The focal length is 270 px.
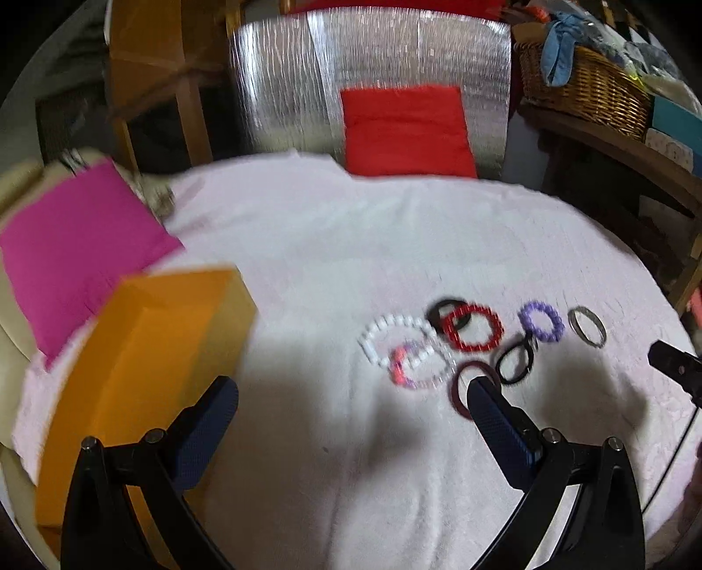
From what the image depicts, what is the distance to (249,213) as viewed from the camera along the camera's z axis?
20.49 inches

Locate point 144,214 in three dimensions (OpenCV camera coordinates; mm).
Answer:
(-430, -182, 422)

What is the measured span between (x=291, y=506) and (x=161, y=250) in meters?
0.496

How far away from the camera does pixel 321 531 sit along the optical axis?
0.435ft

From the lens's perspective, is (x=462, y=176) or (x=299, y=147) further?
(x=299, y=147)

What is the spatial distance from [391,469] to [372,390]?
6.9 centimetres

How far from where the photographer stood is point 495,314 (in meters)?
0.250

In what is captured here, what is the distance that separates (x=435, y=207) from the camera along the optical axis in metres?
0.461

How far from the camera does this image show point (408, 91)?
0.679m

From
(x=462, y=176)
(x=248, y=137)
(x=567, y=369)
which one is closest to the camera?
(x=567, y=369)

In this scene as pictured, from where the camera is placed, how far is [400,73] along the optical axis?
66.2cm

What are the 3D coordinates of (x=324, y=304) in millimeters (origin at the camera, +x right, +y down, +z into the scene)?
(-28, 3, 295)

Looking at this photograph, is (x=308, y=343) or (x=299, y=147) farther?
(x=299, y=147)

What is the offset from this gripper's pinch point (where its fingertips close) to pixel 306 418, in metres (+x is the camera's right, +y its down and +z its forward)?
(-0.034, 0.059, 0.070)

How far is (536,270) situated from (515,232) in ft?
0.364

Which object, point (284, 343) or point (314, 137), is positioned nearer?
point (284, 343)

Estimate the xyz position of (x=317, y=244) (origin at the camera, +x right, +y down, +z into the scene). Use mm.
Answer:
(-47, -84, 390)

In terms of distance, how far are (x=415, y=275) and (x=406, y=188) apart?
320 millimetres

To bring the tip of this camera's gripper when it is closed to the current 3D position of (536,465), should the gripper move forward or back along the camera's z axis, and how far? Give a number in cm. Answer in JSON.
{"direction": "back", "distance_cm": 7.9}

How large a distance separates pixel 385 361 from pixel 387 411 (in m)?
0.048

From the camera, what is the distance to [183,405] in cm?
14.9

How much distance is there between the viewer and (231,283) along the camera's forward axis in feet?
0.741

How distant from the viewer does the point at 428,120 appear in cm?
67.7

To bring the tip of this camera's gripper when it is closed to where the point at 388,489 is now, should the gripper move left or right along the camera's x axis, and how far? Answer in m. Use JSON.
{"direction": "right", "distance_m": 0.027}

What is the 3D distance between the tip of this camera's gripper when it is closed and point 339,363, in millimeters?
110

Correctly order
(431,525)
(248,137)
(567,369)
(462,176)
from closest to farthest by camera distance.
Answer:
(431,525) < (567,369) < (462,176) < (248,137)

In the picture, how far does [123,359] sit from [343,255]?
1.081 ft
